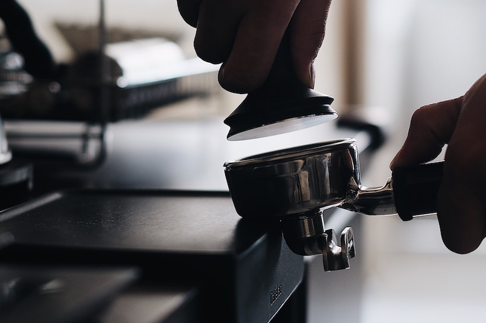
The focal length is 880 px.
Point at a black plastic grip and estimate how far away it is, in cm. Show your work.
Pixel: (416, 189)
Opposite edges: (400, 218), (432, 162)
Size in pixels = √((432 - 400)² + (218 - 162)²) = 64 px
Physical size ≈ 3.4 cm
Depth = focal length · physical size / size in pixels = 880 · 3.4 / 64 = 46.8 cm
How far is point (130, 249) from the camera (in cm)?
41.2
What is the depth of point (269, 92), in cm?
46.9
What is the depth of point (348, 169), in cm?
46.4
